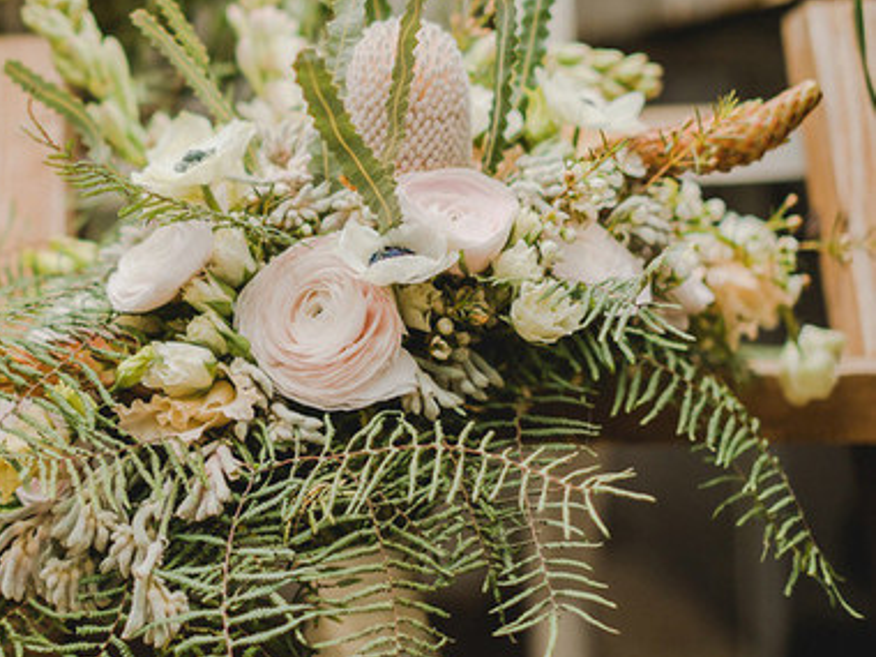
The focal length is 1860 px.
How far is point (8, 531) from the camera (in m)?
0.70
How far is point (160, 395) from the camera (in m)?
0.71
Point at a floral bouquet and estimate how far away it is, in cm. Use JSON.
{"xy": [291, 395], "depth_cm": 69.5}
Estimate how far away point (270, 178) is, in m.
0.74
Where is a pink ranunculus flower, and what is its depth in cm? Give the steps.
Position in the image: (323, 328)
Edge pixels: (259, 270), (395, 397)
Size in pixels = sqrt((395 - 259)^2 + (397 - 270)^2) = 186 px
True size: about 6.9 cm
Depth = focal length * true size / size in pixels = 1860 * 6.9 / 186 = 69.0 cm
